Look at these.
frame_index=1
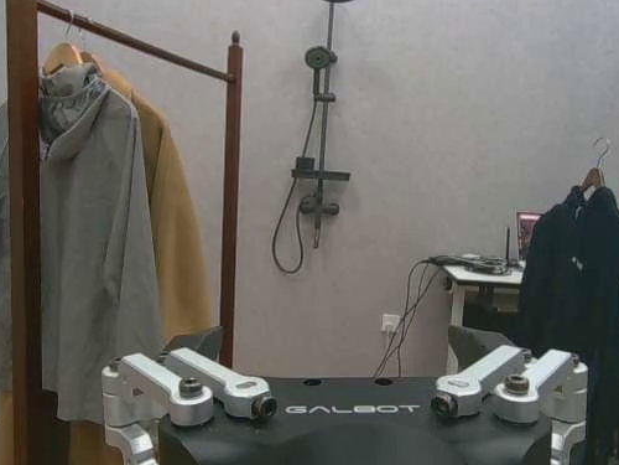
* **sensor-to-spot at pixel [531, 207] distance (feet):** 7.6
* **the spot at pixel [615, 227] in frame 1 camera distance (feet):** 4.1
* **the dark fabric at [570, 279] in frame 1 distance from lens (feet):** 4.6
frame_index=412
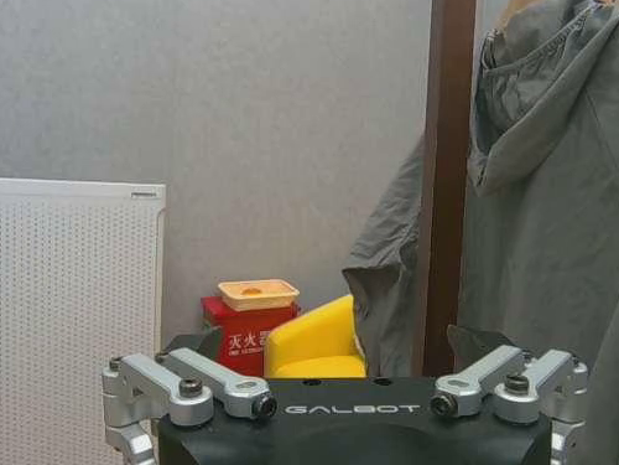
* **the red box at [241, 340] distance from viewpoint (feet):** 6.1
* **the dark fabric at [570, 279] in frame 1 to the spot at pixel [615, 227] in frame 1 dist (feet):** 0.7
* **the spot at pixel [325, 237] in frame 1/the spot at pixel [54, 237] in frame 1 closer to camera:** spot at pixel [54, 237] in frame 1
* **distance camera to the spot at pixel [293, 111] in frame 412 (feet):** 6.6
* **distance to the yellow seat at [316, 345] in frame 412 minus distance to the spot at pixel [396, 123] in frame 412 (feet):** -1.3
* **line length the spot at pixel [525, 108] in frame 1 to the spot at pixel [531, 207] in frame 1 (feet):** 1.5
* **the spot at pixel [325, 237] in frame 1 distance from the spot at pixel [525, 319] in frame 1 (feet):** 3.5
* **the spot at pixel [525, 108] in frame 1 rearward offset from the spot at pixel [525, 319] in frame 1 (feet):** 2.4
